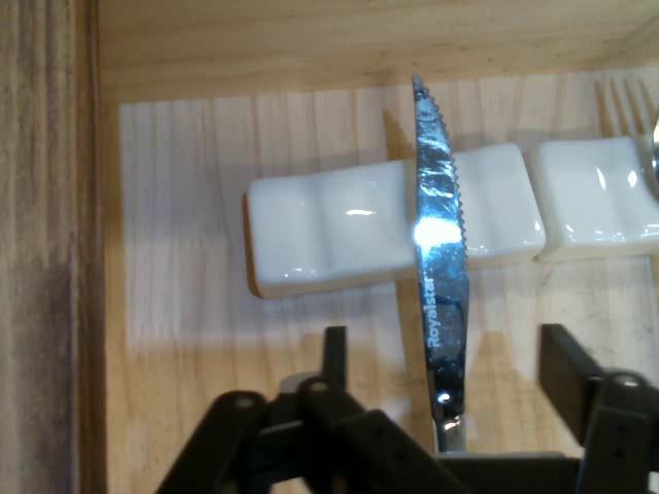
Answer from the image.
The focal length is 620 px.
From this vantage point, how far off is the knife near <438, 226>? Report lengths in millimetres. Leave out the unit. 218
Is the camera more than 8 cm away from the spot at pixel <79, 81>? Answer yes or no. Yes.
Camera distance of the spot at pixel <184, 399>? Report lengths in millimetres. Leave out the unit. 231
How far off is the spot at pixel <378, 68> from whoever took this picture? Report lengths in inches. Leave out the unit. 9.5
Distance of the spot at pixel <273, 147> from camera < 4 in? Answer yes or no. No.
